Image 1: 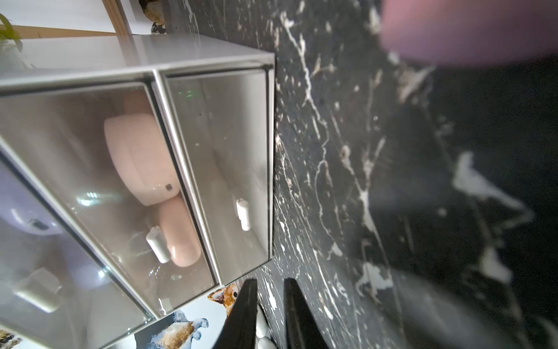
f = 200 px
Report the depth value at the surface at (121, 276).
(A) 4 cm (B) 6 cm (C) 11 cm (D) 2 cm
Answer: (C)
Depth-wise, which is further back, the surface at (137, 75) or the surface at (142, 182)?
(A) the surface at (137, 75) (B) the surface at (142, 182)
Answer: (B)
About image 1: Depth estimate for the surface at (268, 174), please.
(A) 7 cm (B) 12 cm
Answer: (B)
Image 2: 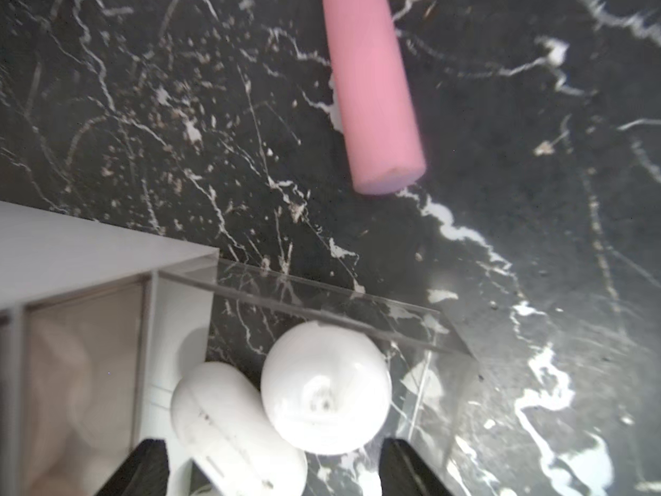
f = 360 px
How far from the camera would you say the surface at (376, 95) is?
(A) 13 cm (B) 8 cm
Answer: (A)
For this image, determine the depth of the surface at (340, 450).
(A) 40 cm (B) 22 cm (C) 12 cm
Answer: (C)
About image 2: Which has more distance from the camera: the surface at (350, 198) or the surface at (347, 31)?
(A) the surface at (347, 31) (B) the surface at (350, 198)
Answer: (B)
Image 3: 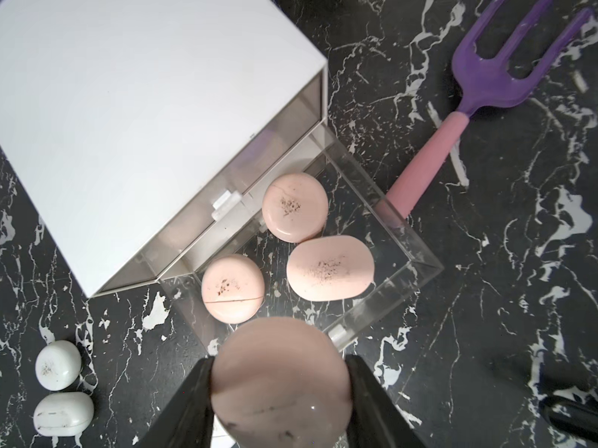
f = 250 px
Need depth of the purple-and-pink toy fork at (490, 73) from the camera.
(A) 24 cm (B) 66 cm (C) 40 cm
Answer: (A)
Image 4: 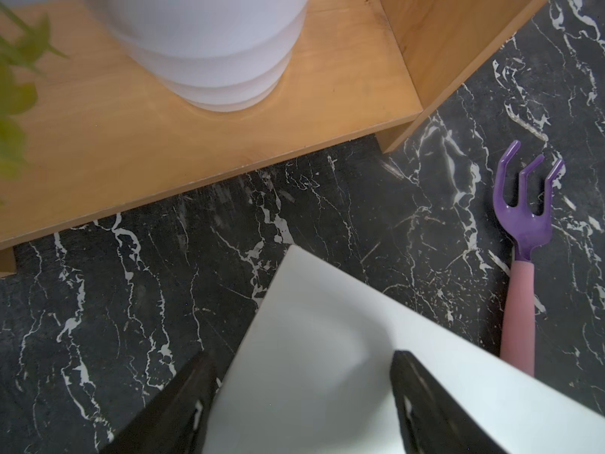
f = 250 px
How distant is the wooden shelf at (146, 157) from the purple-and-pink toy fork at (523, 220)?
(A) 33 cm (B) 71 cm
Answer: (A)
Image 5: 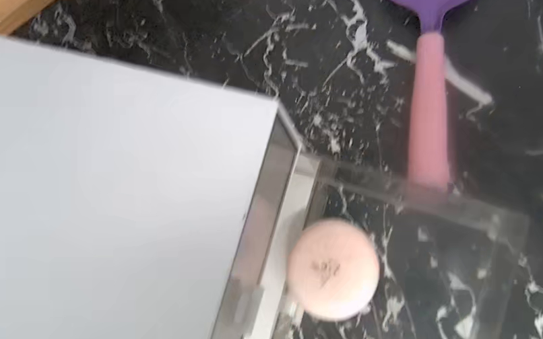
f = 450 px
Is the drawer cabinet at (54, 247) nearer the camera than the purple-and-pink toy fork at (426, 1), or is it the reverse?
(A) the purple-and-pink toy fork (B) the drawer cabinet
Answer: (B)
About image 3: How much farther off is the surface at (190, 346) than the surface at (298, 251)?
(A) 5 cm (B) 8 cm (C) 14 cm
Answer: (B)
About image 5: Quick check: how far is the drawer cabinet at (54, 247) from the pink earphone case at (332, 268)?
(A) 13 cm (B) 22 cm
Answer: (A)
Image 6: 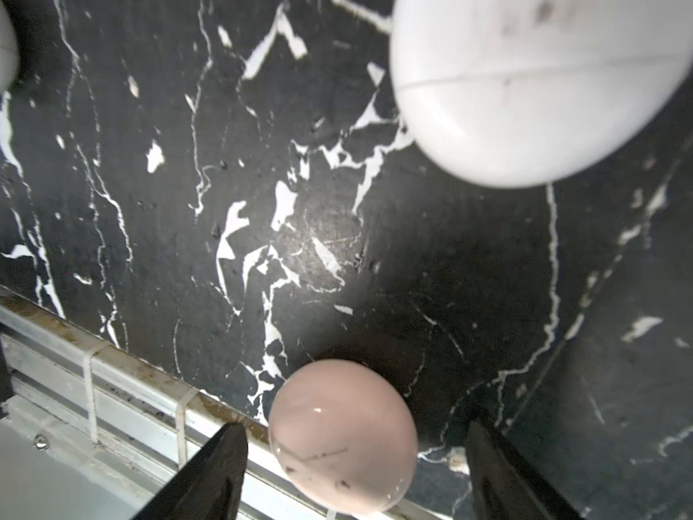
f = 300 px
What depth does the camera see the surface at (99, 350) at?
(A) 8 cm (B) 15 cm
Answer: (B)
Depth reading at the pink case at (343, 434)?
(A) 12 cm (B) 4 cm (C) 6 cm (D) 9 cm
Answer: (D)
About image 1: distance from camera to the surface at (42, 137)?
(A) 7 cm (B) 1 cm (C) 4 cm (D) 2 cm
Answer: (A)
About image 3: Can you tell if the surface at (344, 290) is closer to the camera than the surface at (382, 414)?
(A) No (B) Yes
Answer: (A)
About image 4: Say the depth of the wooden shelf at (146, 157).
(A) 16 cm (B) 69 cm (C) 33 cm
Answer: (A)
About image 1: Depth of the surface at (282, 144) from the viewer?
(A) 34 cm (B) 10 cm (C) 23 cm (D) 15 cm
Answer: (B)
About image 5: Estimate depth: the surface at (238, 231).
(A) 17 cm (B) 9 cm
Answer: (A)
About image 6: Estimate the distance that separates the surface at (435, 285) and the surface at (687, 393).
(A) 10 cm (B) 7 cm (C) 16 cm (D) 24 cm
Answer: (B)
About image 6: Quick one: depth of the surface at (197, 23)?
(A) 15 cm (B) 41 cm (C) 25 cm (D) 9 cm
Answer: (D)
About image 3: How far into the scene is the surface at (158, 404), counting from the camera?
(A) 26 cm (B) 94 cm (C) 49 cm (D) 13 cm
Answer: (A)
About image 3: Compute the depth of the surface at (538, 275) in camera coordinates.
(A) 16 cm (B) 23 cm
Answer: (B)
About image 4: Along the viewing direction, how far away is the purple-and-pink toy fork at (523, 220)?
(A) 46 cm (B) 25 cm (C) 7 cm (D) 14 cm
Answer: (B)
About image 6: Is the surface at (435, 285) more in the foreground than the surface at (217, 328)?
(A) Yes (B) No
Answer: (A)
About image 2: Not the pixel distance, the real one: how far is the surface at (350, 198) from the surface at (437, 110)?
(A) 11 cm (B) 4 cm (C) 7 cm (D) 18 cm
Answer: (B)
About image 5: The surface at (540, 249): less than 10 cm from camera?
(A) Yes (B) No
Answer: (B)
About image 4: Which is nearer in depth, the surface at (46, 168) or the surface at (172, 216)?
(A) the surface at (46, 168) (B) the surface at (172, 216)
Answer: (A)
